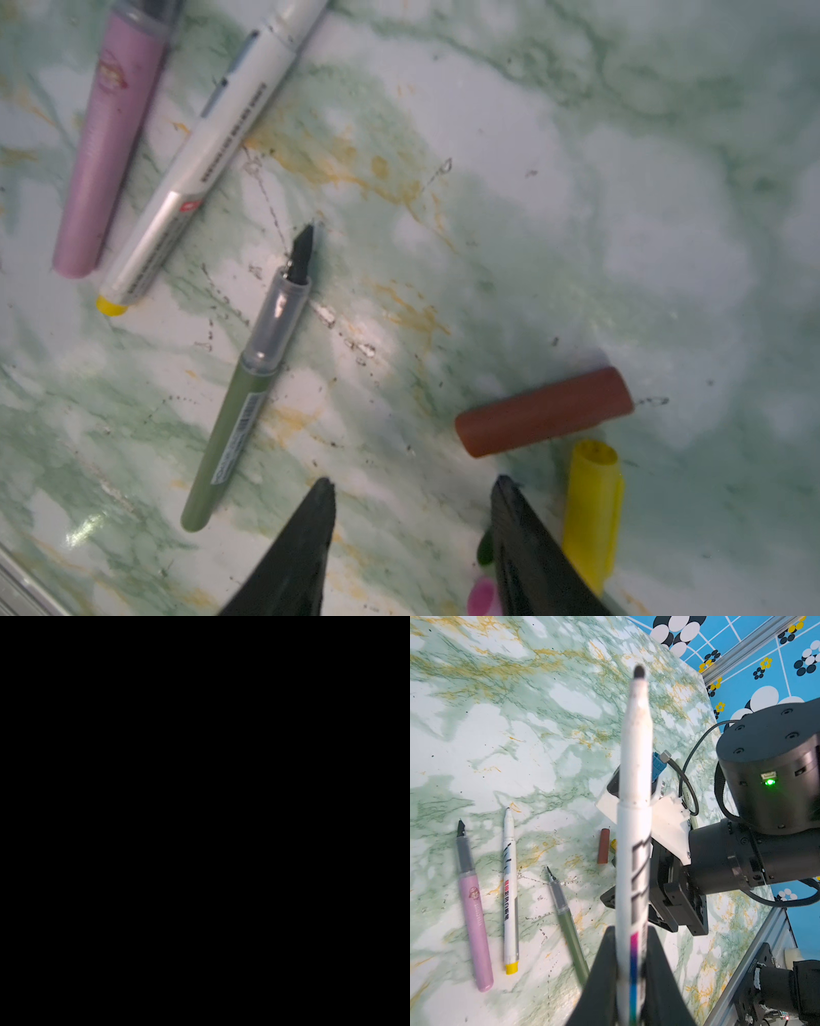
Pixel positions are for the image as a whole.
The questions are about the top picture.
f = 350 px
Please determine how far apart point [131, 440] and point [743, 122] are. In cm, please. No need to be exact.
That's roughly 21 centimetres.
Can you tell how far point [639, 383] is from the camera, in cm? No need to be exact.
Roughly 9 centimetres.
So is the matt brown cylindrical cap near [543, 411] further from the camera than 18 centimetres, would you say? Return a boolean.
False
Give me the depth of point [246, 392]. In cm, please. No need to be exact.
Roughly 10 centimetres from the viewpoint.
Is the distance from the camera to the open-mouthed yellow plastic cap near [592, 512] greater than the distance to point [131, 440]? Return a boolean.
False
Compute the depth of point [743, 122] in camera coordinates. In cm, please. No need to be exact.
That's 7 centimetres.
